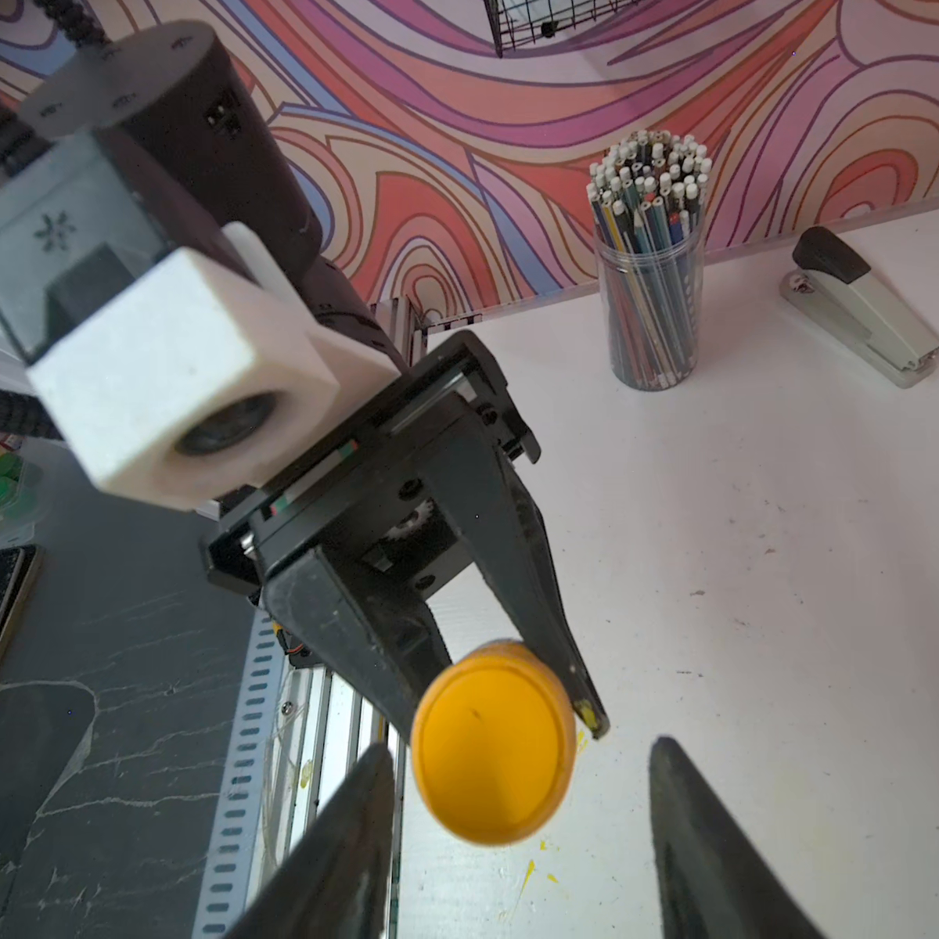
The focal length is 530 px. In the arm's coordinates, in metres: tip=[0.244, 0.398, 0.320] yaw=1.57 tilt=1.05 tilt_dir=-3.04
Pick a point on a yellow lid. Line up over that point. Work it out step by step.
Yellow lid: at (495, 725)
Spot straight below the gripper: (537, 773)
Gap right in the image ~ -0.008 m
Gap up in the image ~ 0.008 m
Image right, in the arm's axes = (cos(yaw), sin(yaw)) = (cos(1.57), sin(1.57)) = (0.001, 1.000)
Image up, in the arm's axes = (-sin(yaw), cos(yaw)) = (-1.000, 0.001)
Move = gap right * image right + gap up * image up = -0.008 * (0.001, 1.000) + 0.008 * (-1.000, 0.001) = (-0.008, -0.008) m
New position = tip + move = (0.244, 0.398) + (-0.008, -0.008) = (0.236, 0.390) m
Length of the move = sqrt((-0.008)**2 + (-0.008)**2) = 0.011 m
Lined up to begin with (within 0.02 m)? 0.011 < 0.02, so yes
